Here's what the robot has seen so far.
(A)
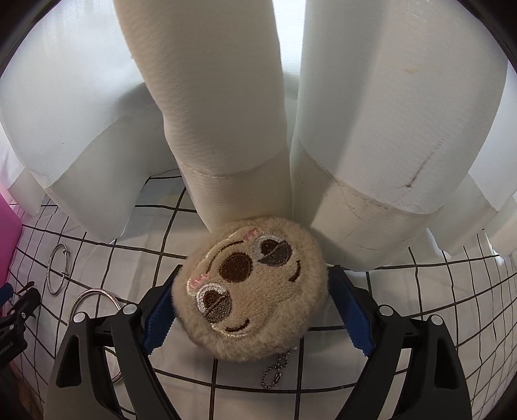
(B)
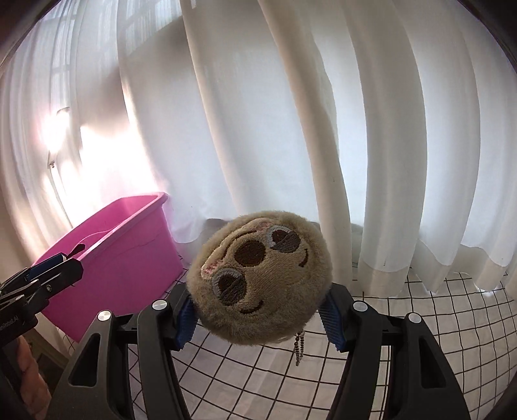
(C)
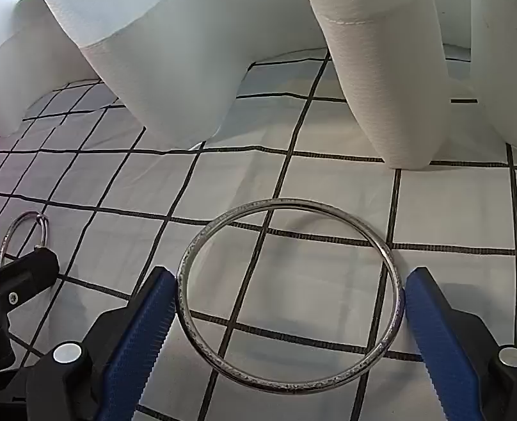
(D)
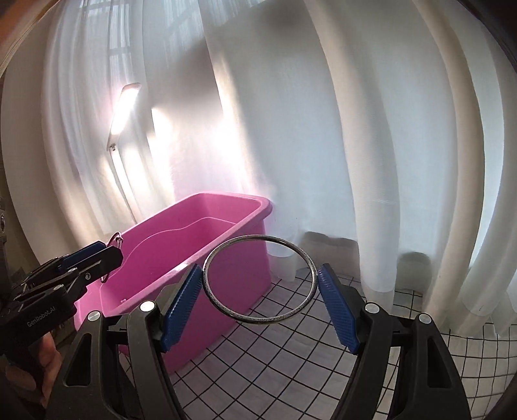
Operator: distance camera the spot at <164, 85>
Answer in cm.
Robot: 35.1 cm
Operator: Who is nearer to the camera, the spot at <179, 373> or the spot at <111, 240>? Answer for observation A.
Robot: the spot at <179, 373>
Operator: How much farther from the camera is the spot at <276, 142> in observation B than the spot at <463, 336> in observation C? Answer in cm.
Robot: 23.9 cm
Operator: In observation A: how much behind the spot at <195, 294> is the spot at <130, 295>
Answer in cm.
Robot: 3.0 cm
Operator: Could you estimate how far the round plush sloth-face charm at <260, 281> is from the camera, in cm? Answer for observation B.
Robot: 8.1 cm
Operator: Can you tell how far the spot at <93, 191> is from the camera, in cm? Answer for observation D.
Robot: 51.4 cm
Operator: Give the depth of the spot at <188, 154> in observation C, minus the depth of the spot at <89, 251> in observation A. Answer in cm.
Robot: 7.3 cm
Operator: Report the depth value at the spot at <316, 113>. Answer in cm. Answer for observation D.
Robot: 29.0 cm
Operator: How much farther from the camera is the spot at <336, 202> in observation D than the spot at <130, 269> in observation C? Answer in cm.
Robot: 18.1 cm
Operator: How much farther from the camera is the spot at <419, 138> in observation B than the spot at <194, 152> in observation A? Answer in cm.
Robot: 9.1 cm
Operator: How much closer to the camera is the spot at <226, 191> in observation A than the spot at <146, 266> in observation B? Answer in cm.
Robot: 25.7 cm
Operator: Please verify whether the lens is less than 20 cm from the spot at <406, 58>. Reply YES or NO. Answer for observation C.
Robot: YES
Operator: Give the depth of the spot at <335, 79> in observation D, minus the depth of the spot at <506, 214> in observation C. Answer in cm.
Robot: 5.5 cm
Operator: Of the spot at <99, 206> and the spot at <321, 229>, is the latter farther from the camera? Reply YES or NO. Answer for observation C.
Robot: NO
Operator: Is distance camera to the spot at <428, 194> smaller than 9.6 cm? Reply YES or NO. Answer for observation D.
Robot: NO
